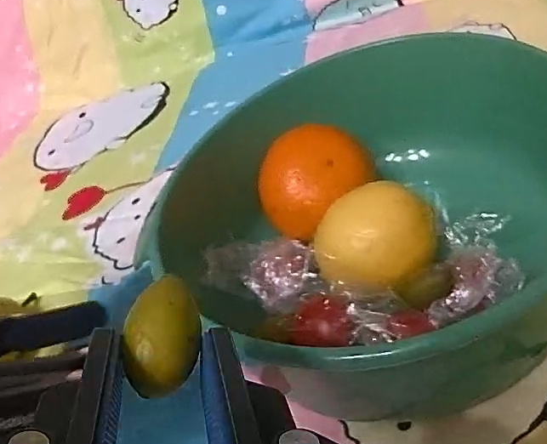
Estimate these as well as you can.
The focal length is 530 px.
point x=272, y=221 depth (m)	0.288
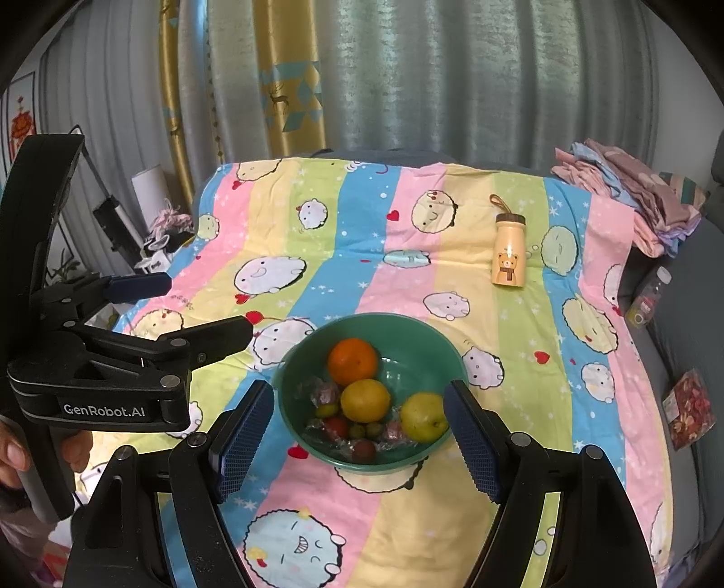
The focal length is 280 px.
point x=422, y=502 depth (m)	0.241
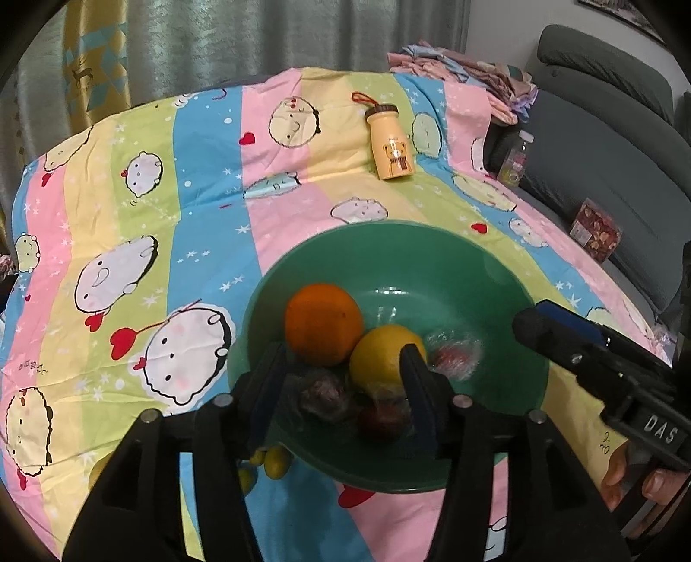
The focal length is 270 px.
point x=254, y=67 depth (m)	0.584
